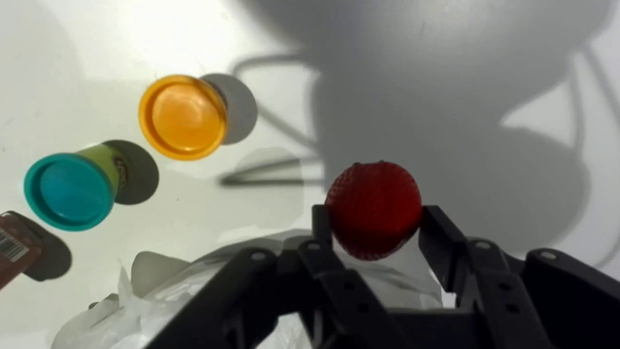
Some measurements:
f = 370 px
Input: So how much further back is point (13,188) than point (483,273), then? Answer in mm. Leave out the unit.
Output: 178
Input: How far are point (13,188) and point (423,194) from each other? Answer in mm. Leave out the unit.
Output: 321
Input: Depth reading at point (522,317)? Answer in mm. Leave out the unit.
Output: 84
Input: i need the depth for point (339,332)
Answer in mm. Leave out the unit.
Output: 83
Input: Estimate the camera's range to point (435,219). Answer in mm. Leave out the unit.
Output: 150
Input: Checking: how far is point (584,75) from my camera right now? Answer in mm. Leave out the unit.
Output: 276
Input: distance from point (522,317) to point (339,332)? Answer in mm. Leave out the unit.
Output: 42
